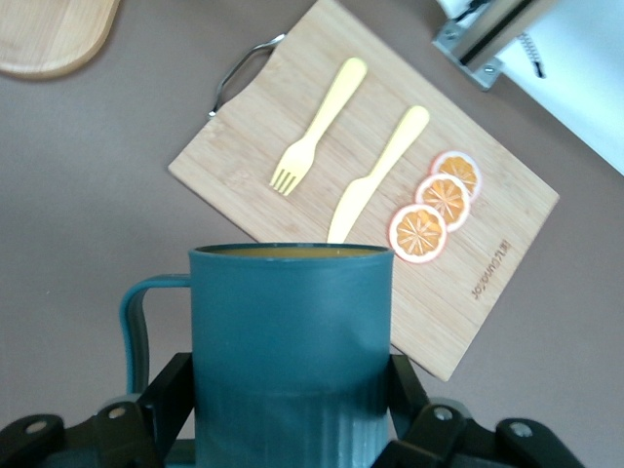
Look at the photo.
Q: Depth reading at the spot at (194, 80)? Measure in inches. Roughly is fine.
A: about 14 in
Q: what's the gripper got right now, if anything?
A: The gripper appears to be holding a blue-teal mug between its black fingers.
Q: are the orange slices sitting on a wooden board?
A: Yes, on the board.
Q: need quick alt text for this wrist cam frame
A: A teal mug between black gripper fingers, with a wooden board holding a yellow fork, a yellow knife and three orange slices behind it.
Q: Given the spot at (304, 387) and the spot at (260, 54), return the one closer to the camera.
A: the spot at (304, 387)
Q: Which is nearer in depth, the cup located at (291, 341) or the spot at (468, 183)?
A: the cup located at (291, 341)
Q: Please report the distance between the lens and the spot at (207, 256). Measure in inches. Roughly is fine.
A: about 5 in
